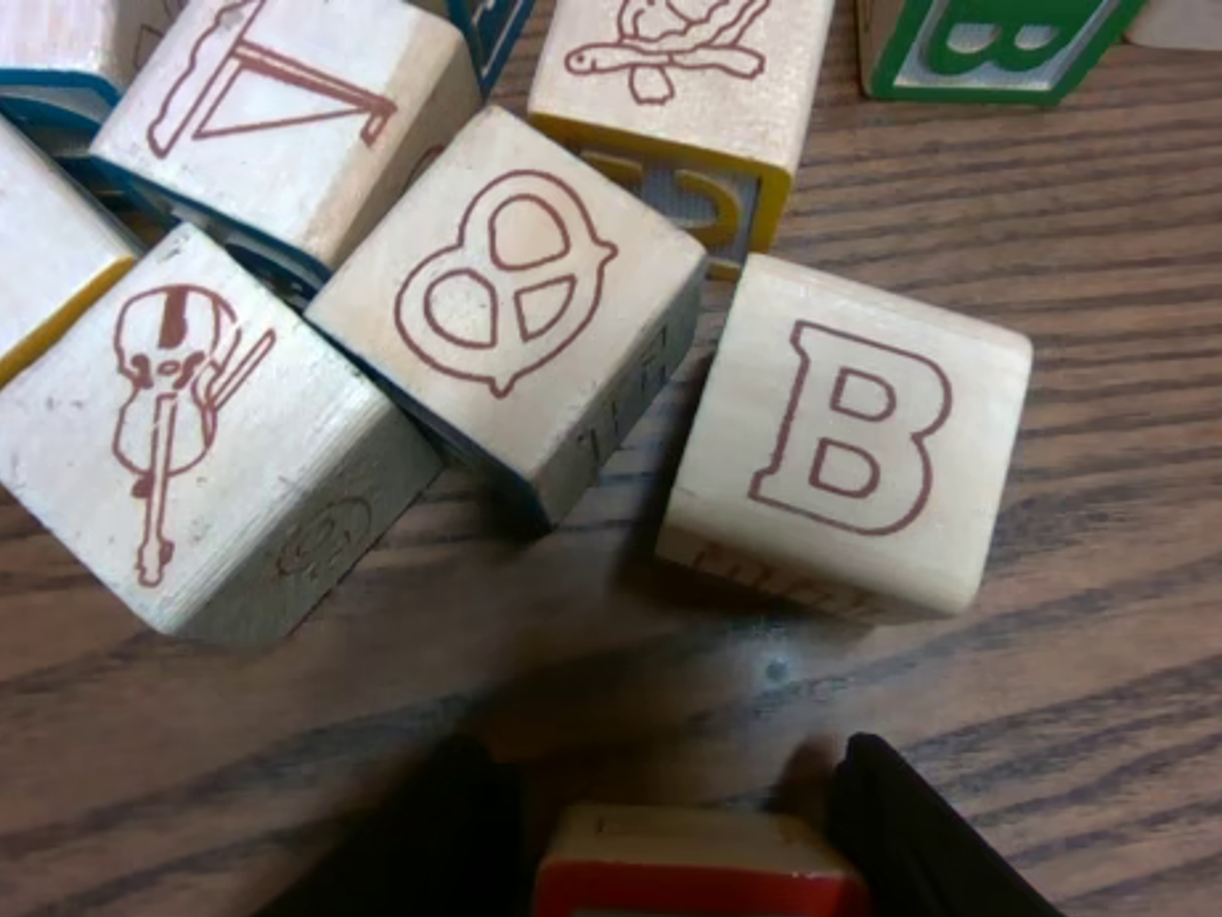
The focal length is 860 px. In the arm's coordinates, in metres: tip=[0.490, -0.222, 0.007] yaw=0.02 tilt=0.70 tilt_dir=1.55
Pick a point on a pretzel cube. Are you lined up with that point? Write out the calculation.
Pretzel cube: at (510, 306)
Where the gripper would land if lowered straight down: (635, 783)
Offset right in the image: about -0.013 m
Offset up in the image: about 0.047 m
Image right, in the arm's axes = (cos(yaw), sin(yaw)) = (cos(0.02), sin(0.02)) = (1.000, 0.020)
Image up, in the arm's axes = (-sin(yaw), cos(yaw)) = (-0.020, 1.000)
Move = offset right * image right + offset up * image up = -0.013 * (1.000, 0.020) + 0.047 * (-0.020, 1.000) = (-0.014, 0.047) m
Target = tip + move = (0.490, -0.222) + (-0.014, 0.047) = (0.476, -0.175) m
Distance to move = sqrt((-0.014)^2 + 0.047^2) = 0.049 m
Lined up (within 0.02 m)? 0.049 >= 0.02, so no
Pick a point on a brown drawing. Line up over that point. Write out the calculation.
Brown drawing: at (645, 51)
Where the gripper would land if lowered straight down: (635, 783)
Offset right in the image: about 0.001 m
Offset up in the image: about 0.076 m
Image right, in the arm's axes = (cos(yaw), sin(yaw)) = (cos(0.02), sin(0.02)) = (1.000, 0.020)
Image up, in the arm's axes = (-sin(yaw), cos(yaw)) = (-0.020, 1.000)
Move = offset right * image right + offset up * image up = 0.001 * (1.000, 0.020) + 0.076 * (-0.020, 1.000) = (-0.001, 0.076) m
Target = tip + move = (0.490, -0.222) + (-0.001, 0.076) = (0.489, -0.146) m
Distance to move = sqrt((-0.001)^2 + 0.076^2) = 0.076 m
Lined up to begin with (within 0.02 m)? 0.076 >= 0.02, so no
